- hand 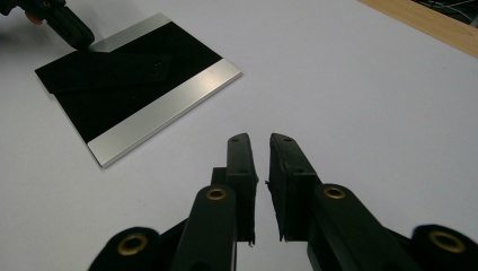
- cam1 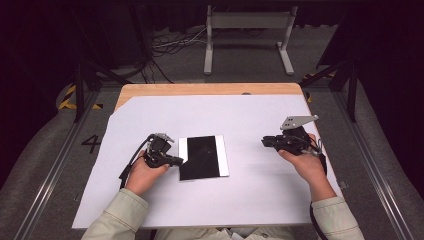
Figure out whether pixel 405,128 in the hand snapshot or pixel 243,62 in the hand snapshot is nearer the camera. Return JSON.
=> {"result": "pixel 405,128 in the hand snapshot"}
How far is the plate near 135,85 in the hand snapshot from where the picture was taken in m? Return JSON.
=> {"result_m": 0.247}
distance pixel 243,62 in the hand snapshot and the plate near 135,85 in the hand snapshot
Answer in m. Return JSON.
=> {"result_m": 0.115}
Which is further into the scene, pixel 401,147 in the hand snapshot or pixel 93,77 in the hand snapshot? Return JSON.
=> {"result": "pixel 93,77 in the hand snapshot"}
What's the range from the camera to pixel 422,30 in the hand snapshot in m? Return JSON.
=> {"result_m": 0.311}
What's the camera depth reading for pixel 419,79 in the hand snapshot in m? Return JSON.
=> {"result_m": 0.248}
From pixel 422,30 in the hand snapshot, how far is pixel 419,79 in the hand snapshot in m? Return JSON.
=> {"result_m": 0.113}
